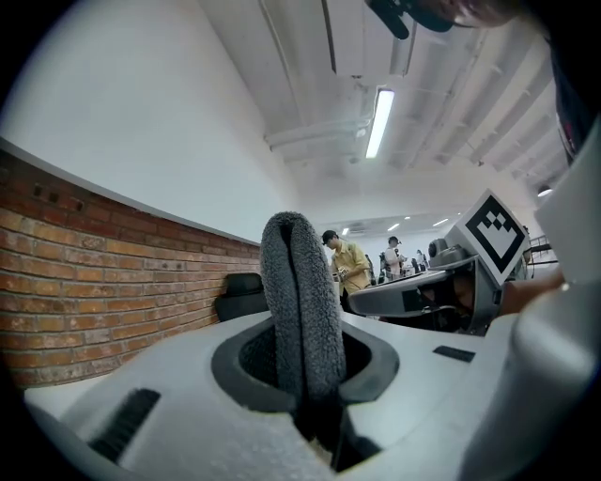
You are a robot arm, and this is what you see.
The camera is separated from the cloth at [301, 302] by 5.9 centimetres.
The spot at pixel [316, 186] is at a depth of 326.3 centimetres.
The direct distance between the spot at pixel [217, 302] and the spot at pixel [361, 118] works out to 231.9 centimetres.
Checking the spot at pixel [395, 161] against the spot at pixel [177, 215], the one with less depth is the spot at pixel [177, 215].
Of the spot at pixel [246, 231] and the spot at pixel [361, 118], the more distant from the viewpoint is the spot at pixel [361, 118].
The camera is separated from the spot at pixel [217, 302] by 83.0 centimetres.
